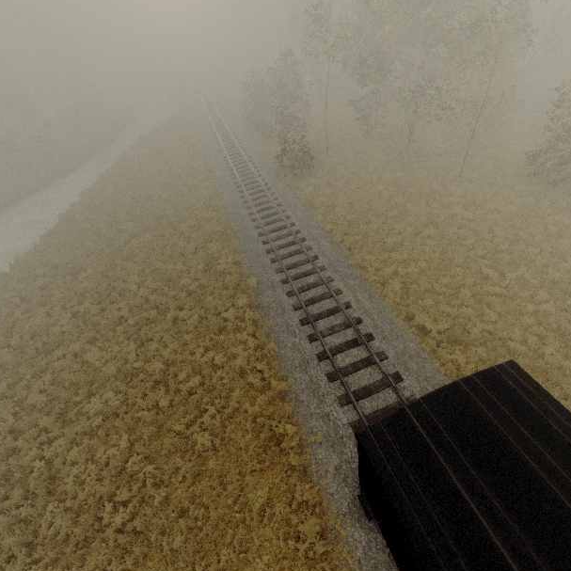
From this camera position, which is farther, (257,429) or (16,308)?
(16,308)

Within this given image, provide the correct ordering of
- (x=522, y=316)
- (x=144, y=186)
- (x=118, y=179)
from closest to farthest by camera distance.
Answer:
(x=522, y=316), (x=144, y=186), (x=118, y=179)

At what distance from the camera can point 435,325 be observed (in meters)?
12.5

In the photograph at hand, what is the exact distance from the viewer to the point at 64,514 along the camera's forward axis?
10.3 metres

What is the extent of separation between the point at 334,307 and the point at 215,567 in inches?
380

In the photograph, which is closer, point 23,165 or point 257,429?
point 257,429

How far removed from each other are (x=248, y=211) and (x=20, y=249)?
20.2 m

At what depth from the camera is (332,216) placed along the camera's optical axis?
2007cm

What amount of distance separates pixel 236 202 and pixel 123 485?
18565 mm

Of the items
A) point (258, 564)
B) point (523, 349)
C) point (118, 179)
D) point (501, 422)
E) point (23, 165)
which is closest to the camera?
point (501, 422)

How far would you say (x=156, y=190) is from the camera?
92.2 ft

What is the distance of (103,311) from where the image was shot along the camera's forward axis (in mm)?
17760

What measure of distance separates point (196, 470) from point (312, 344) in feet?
20.1

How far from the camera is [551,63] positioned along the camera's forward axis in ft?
112

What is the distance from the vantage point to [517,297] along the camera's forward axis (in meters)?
13.2

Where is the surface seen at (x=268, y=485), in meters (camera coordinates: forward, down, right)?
(9.93, 6.55, -0.55)

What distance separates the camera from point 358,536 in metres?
8.21

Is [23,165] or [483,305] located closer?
[483,305]
